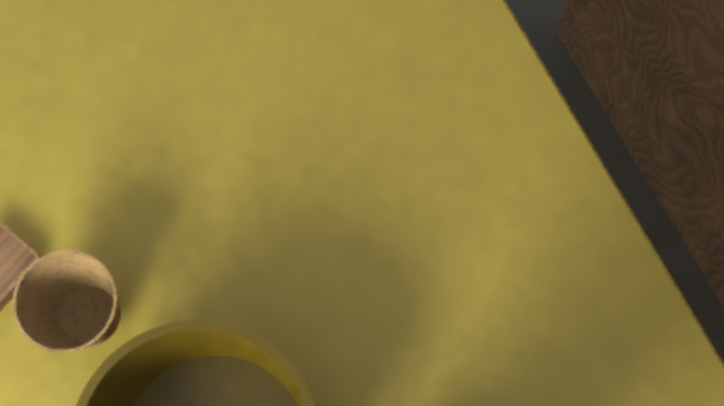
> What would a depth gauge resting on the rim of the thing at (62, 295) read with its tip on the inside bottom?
46 mm
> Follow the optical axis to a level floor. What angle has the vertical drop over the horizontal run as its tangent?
76 deg
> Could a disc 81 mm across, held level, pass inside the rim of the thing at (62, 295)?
nope
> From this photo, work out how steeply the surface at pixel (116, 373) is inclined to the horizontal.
87 deg
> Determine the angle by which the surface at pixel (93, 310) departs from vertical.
90 deg
